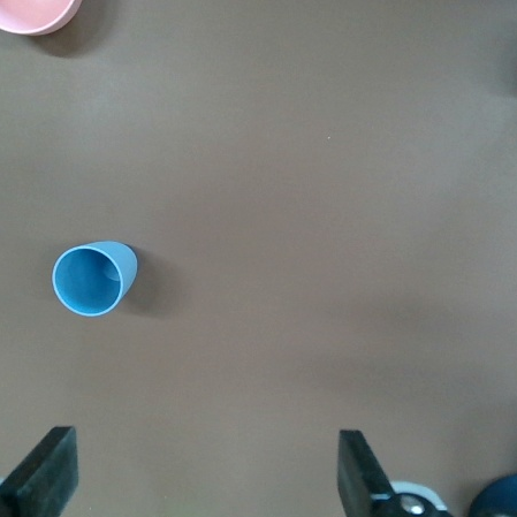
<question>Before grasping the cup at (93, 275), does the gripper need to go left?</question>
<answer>Yes</answer>
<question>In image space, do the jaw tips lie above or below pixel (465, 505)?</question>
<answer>The jaw tips appear above pixel (465, 505) in the 2D image.</answer>
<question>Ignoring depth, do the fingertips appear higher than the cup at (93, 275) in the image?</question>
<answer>No.</answer>
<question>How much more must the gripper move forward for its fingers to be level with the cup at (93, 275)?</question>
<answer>Something like 15.9 inches.</answer>
